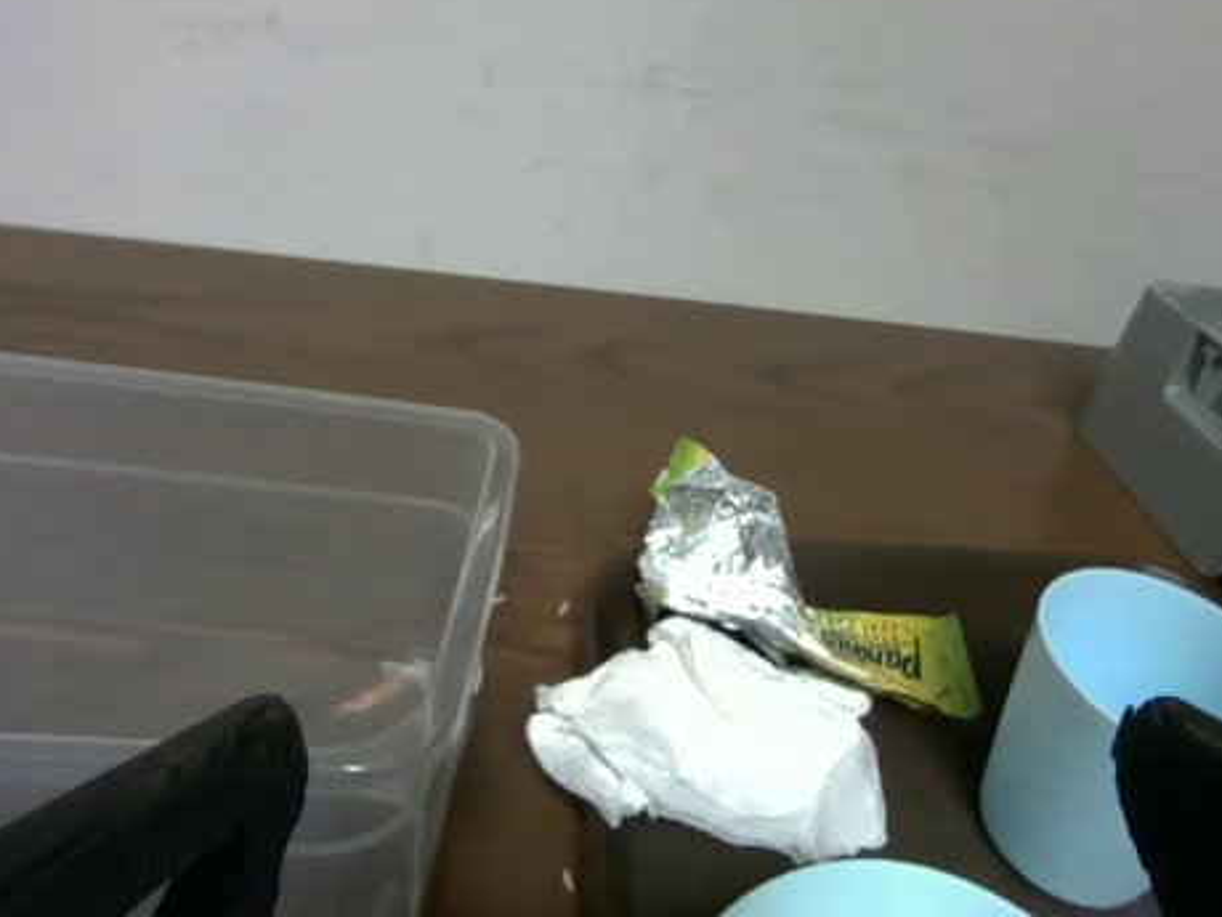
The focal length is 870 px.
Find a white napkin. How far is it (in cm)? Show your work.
Position in the image: (707, 740)
Edge pixels: (537, 700), (876, 764)
Apparent size = sqrt((876 - 537)^2 + (764 - 700)^2) = 345 px
True size: about 11.3 cm
Depth = focal length * true size / apparent size = 870 * 11.3 / 345 = 28.5 cm
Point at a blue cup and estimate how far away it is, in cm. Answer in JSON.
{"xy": [1133, 639], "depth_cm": 27.8}
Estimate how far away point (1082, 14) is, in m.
0.56
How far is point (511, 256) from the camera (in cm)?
59.3
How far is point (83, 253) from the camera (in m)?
0.52
